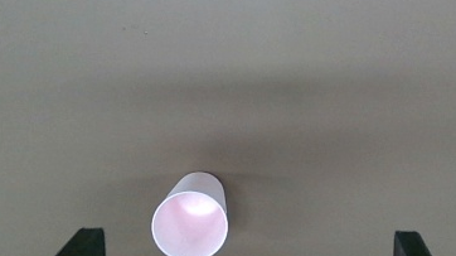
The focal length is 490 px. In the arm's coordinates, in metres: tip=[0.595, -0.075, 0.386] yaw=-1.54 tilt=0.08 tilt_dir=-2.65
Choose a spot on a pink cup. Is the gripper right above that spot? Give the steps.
Pink cup: at (190, 221)
Going straight down, the gripper lands at: (260, 55)
Gap right in the picture ~ -0.085 m
Gap up in the picture ~ -0.186 m
Picture right, in the arm's axes = (cos(yaw), sin(yaw)) = (cos(-1.54), sin(-1.54)) = (0.031, -1.000)
Picture up, in the arm's axes = (-sin(yaw), cos(yaw)) = (1.000, 0.031)
Move = gap right * picture right + gap up * picture up = -0.085 * (0.031, -1.000) + (-0.186) * (1.000, 0.031) = (-0.189, 0.079) m
Target = tip + move = (0.595, -0.075) + (-0.189, 0.079) = (0.406, 0.004) m
Length of the move = sqrt((-0.189)**2 + 0.079**2) = 0.205 m
Lined up (within 0.02 m)? 0.205 >= 0.02, so no
